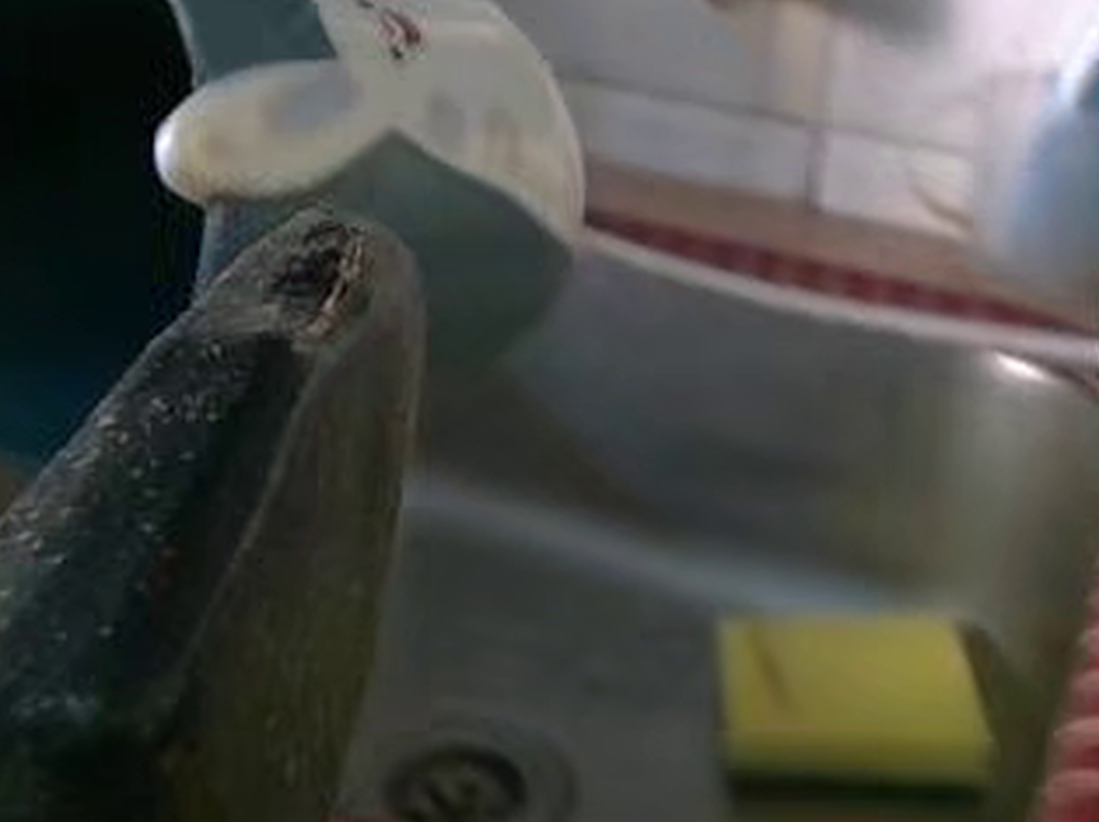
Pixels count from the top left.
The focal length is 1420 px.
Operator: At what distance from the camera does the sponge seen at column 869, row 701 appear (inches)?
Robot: ~20.5 inches
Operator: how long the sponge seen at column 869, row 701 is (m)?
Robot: ~0.095 metres
